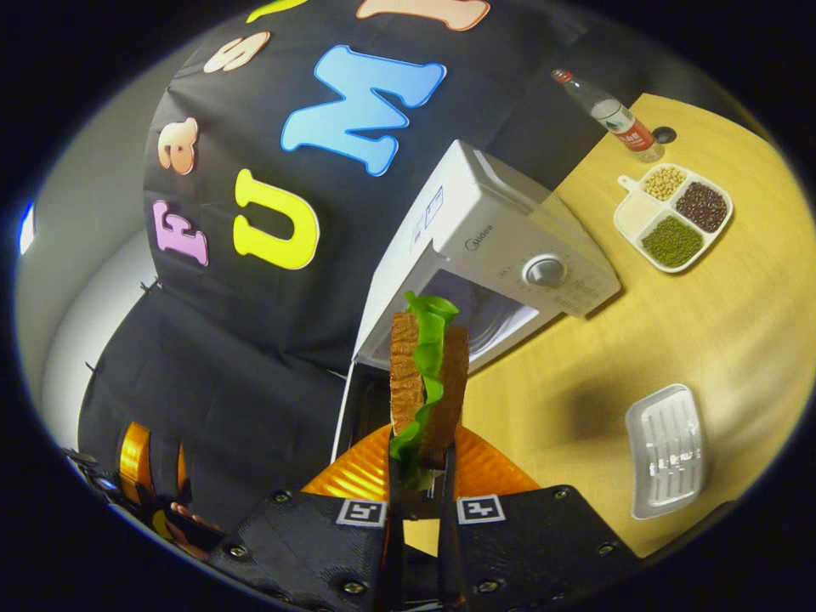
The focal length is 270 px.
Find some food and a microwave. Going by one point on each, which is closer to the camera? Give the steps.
Food: pixel (427, 376), depth ≈ 10.7 cm
Microwave: pixel (492, 249), depth ≈ 25.1 cm
Depths: 10.7 < 25.1
Answer: food
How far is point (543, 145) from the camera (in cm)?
41.8
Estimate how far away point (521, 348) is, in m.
0.461
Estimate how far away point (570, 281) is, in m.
0.275
